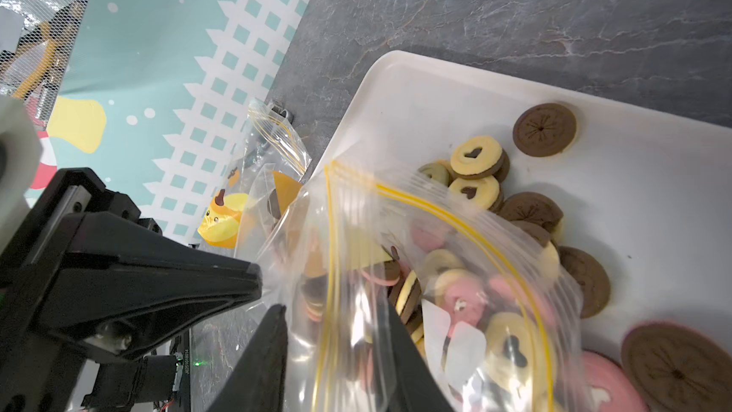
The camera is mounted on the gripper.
The horizontal direction the ziploc bag seen at (271, 149) must move in the image to reach the tray seen at (643, 186) is right.
Distance to the camera of the ziploc bag seen at (271, 149), compared with the tray seen at (643, 186): farther.
